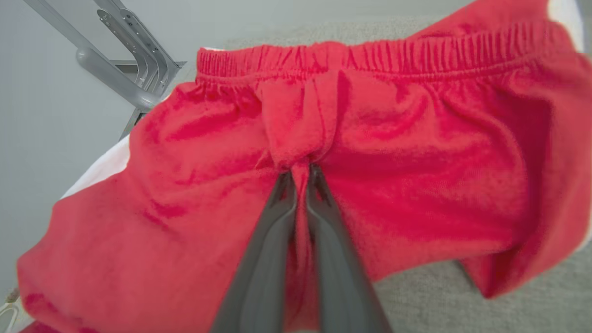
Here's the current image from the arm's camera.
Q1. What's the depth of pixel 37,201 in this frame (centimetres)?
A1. 39.6 centimetres, roughly.

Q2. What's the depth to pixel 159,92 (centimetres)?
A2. Maybe 59.8 centimetres.

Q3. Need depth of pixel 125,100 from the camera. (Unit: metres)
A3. Pixel 125,100 sits about 0.544 metres away.

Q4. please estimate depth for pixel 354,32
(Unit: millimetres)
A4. Estimated at 170 millimetres.

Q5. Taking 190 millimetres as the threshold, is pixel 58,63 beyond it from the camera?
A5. Yep

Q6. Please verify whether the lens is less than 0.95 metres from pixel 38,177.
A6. Yep

